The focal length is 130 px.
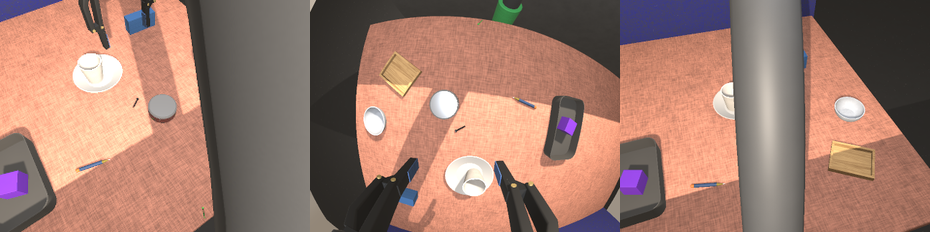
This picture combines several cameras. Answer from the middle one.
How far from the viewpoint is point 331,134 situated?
1.221 metres

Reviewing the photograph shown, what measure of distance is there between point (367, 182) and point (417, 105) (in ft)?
1.520

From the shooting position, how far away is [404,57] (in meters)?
0.382

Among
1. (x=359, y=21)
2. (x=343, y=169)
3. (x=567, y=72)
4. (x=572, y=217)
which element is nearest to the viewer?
(x=567, y=72)

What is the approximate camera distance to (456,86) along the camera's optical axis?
0.393m

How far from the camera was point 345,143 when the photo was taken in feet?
4.030

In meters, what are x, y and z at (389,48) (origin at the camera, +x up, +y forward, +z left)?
(0.242, 0.376, 0.269)

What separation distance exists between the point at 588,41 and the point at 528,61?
62.5 centimetres

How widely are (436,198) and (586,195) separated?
884 millimetres

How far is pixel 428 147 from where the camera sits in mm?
419

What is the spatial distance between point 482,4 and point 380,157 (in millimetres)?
826

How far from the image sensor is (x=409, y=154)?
0.424 metres

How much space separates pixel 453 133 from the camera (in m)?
0.412

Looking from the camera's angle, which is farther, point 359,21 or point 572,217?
point 359,21

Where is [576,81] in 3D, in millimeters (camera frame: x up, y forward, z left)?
(138, 381, -440)

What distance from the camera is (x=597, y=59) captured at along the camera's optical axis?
22.90 inches

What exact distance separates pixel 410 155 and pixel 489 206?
14.74 inches

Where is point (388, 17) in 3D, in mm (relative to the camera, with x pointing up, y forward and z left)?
(1115, 1027, 870)

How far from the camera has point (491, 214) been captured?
0.459 m

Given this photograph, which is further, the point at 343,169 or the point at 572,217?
the point at 343,169

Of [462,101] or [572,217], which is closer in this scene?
[462,101]

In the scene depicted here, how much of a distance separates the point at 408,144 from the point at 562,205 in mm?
810

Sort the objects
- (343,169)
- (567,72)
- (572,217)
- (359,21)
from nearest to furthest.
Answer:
(567,72)
(572,217)
(359,21)
(343,169)
